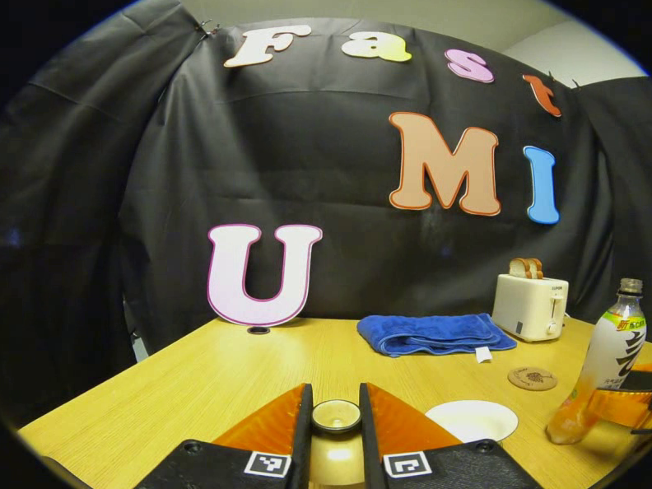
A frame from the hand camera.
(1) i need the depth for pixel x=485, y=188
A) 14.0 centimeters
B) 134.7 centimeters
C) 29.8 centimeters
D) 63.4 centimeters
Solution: D)
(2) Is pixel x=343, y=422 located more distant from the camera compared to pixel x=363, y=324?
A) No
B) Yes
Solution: A)
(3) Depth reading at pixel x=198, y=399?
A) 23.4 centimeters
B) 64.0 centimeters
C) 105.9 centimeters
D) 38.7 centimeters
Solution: A)
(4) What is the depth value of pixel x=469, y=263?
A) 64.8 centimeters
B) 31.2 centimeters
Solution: A)
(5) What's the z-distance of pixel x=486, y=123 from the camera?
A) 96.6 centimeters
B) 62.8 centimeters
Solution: B)
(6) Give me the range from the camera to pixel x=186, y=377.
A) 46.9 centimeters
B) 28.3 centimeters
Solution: B)
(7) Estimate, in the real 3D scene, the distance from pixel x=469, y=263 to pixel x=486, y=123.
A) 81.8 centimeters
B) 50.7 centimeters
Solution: B)
